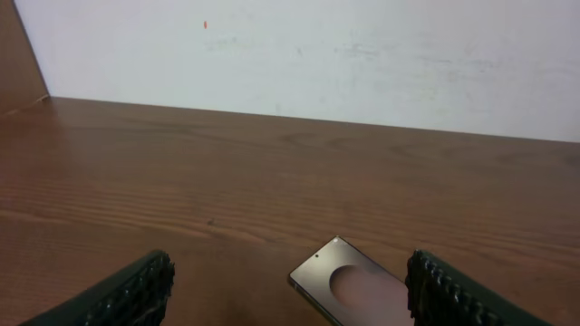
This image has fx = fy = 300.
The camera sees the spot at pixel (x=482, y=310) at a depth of 2.5 inches.
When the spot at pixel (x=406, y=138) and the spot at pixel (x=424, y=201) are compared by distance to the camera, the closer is the spot at pixel (x=424, y=201).
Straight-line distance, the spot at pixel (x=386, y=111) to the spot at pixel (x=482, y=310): 22.6 inches.
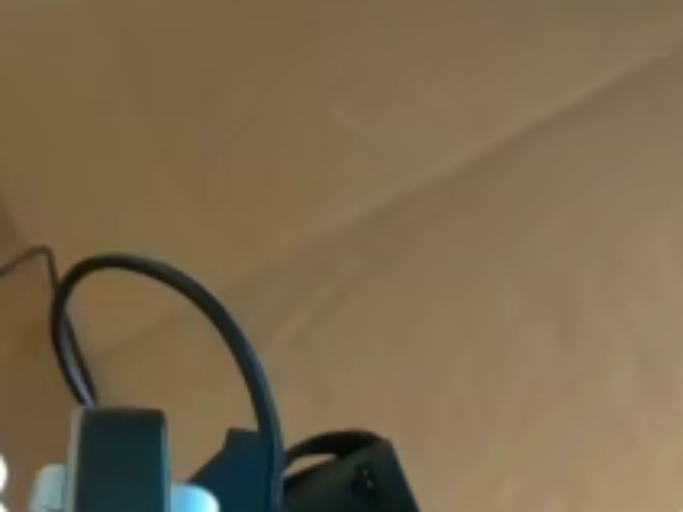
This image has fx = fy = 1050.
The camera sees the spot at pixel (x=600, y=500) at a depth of 43.5 inches.
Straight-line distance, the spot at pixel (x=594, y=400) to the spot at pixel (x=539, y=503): 4.6 inches.
